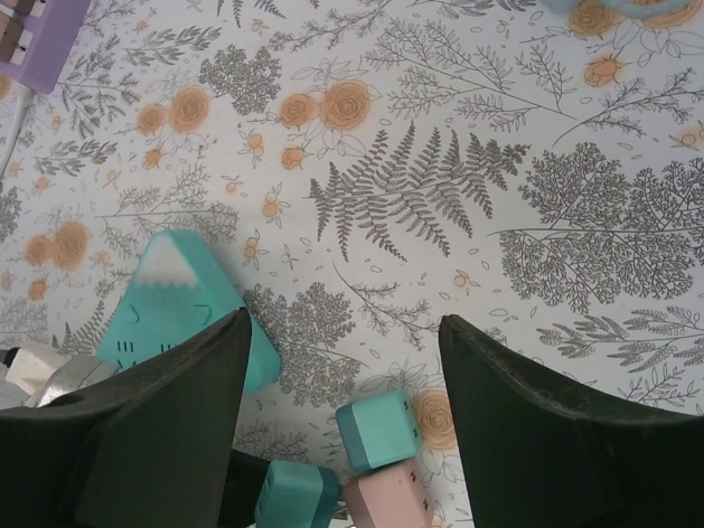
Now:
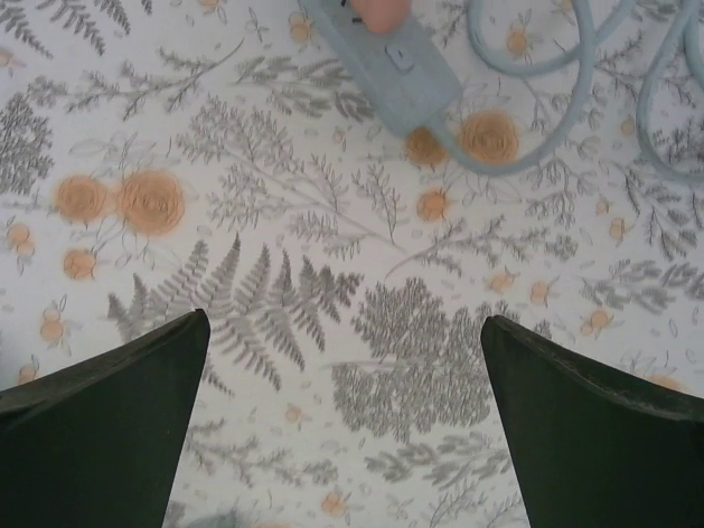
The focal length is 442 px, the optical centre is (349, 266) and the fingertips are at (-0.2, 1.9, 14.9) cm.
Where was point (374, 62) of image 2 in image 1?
out of view
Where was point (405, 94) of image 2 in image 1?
out of view
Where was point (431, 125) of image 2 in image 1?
out of view
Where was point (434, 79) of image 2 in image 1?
out of view
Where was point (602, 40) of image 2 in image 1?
out of view
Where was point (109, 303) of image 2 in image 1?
[310, 186]
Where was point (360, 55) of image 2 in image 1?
out of view
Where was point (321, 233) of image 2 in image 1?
[487, 111]
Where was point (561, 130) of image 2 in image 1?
out of view
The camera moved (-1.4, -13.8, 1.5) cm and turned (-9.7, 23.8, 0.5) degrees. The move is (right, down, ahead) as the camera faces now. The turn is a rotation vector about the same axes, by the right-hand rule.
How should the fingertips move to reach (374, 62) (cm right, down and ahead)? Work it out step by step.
Same point in image 1: out of view, so can't triangulate
Depth ≈ 24.9 cm
Right of the camera = (x − centre x) × depth ÷ focal length = (374 − 349) × 24.9 ÷ 442 = 1.4 cm
Down from the camera = (y − centre y) × depth ÷ focal length = (62 − 266) × 24.9 ÷ 442 = -11.5 cm
Offset = (right, down, depth) − fingertips = (1.4, -11.5, 24.9) − (-0.2, 1.9, 14.9) = (1.6, -13.4, 10.0) cm
Would the fingertips close on that exact spot? no
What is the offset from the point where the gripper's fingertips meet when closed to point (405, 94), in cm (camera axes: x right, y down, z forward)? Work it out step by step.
Same point in image 1: out of view, so can't triangulate
Depth ≈ 25.1 cm
Right of the camera = (x − centre x) × depth ÷ focal length = (405 − 349) × 25.1 ÷ 442 = 3.2 cm
Down from the camera = (y − centre y) × depth ÷ focal length = (94 − 266) × 25.1 ÷ 442 = -9.8 cm
Offset = (right, down, depth) − fingertips = (3.2, -9.8, 25.1) − (-0.2, 1.9, 14.9) = (3.4, -11.7, 10.2) cm
Would the fingertips close on that exact spot? no
